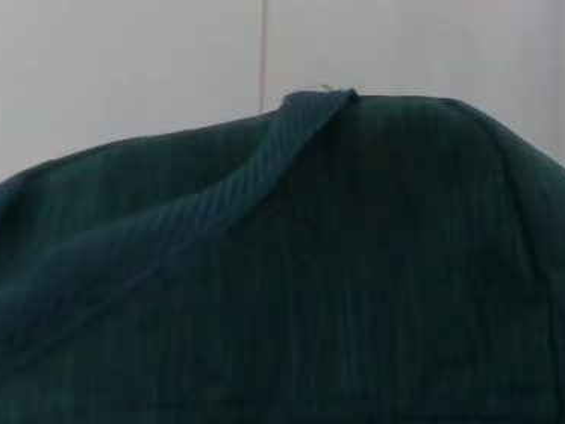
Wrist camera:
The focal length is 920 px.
* **the spot at column 124, row 62 distance to camera:** 554 millimeters.
* **closest between the spot at column 532, row 127 and the spot at column 185, row 100:** The spot at column 185, row 100.
* **farther item, the spot at column 194, row 49 vs the spot at column 58, row 29:** The spot at column 194, row 49.
